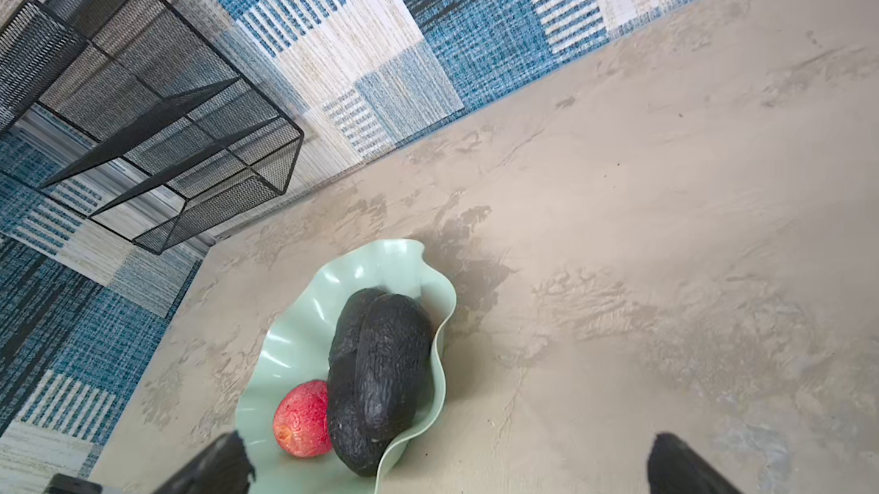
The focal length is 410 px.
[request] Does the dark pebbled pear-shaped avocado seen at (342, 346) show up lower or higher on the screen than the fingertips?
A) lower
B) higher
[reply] B
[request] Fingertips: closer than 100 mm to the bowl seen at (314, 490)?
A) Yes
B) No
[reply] B
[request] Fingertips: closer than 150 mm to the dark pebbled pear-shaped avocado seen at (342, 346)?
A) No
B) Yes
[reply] A
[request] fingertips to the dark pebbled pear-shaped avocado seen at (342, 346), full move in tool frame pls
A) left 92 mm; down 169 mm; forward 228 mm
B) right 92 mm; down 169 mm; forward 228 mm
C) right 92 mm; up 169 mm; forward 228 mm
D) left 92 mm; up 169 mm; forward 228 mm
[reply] A
